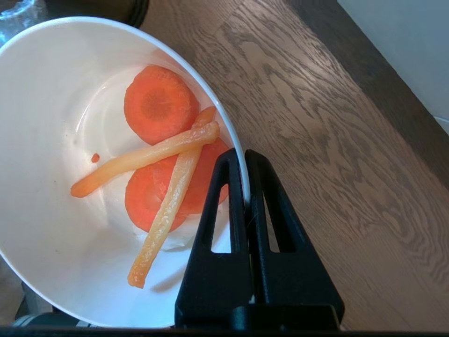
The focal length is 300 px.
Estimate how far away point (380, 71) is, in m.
0.64
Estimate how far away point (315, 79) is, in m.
0.66
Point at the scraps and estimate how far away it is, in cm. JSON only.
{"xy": [158, 105], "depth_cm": 13.2}
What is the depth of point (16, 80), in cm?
12.9
